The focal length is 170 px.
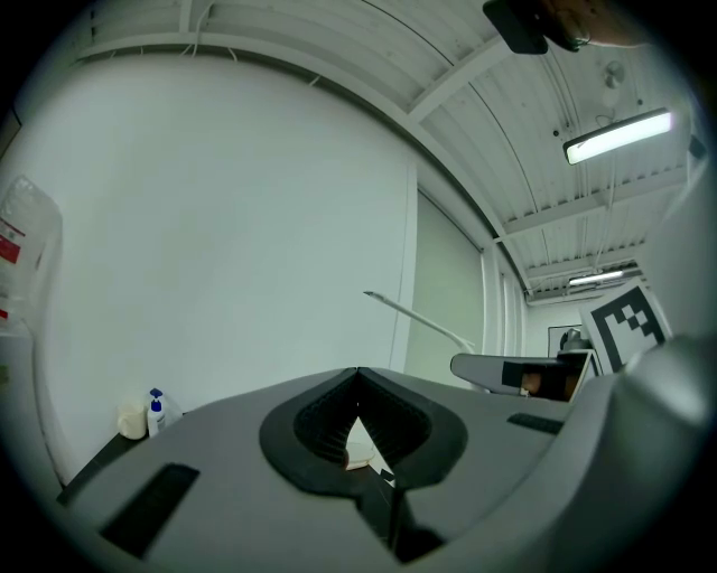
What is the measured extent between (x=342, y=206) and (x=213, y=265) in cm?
52.4

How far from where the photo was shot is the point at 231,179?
17.59 inches

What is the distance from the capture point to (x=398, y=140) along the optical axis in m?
1.04

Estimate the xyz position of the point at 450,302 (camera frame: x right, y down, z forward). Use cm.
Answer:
(74.4, 13.0, 125.7)

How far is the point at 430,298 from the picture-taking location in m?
1.11

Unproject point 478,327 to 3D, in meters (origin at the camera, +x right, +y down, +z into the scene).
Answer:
(1.275, 0.433, 1.543)

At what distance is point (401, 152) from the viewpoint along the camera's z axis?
3.354 ft

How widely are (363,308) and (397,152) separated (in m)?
1.11

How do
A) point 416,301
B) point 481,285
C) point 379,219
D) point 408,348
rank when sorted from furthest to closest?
point 481,285, point 416,301, point 408,348, point 379,219

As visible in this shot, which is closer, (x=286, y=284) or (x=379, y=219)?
(x=286, y=284)

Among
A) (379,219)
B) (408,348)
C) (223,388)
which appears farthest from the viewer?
(408,348)

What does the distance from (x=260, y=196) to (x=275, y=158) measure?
202mm

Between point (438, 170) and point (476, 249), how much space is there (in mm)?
1114

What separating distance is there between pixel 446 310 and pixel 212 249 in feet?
4.57

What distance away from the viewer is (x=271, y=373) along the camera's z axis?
449mm

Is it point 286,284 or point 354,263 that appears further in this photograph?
point 354,263

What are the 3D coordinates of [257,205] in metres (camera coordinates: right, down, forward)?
(-0.342, -0.276, 0.491)

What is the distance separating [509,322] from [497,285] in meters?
0.95

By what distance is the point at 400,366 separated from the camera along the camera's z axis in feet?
2.28

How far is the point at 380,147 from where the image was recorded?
35.33 inches

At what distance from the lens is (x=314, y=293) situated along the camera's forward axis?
1.832ft

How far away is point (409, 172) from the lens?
3.306 ft

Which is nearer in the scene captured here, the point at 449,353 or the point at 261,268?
the point at 261,268
